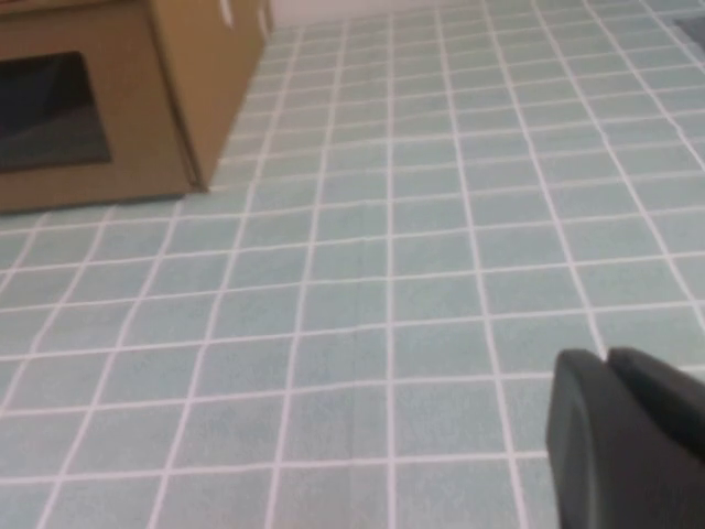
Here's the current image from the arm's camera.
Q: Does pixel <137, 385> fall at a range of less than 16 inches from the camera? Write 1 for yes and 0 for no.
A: 1
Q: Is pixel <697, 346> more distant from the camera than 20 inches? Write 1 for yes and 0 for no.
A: 0
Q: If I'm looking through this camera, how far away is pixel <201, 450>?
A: 11.0 inches
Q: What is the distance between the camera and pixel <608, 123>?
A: 18.6 inches
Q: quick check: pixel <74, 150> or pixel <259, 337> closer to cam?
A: pixel <259, 337>
